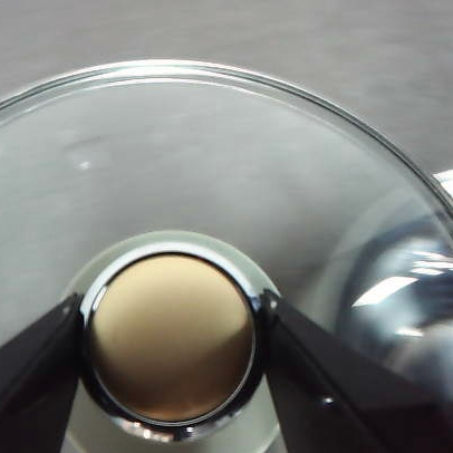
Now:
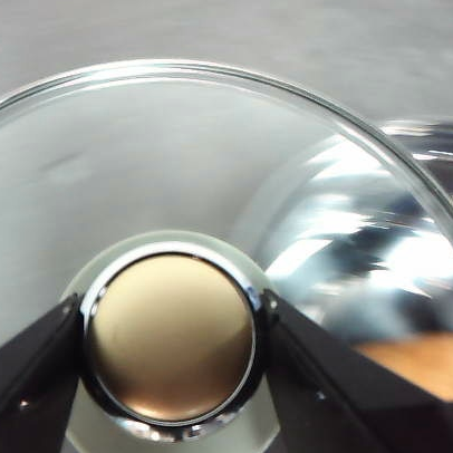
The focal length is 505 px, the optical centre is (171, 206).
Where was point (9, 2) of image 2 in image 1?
[77, 34]
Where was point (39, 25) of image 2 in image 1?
[105, 56]
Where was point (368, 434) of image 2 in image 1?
on the gripper
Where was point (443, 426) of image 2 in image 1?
on the gripper
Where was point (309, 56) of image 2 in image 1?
[374, 92]
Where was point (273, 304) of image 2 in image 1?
on the gripper
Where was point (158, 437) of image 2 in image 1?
moved
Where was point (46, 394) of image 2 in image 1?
on the gripper
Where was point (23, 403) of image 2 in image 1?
on the gripper
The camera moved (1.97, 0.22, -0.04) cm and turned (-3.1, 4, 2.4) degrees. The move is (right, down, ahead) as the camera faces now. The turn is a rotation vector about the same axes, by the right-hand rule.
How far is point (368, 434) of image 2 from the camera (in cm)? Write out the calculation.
Same point in image 1: it moves with the camera, so can't triangulate
Estimated depth ≈ 7.8 cm
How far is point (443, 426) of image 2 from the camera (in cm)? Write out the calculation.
Same point in image 1: it moves with the camera, so can't triangulate
Estimated depth ≈ 6.0 cm
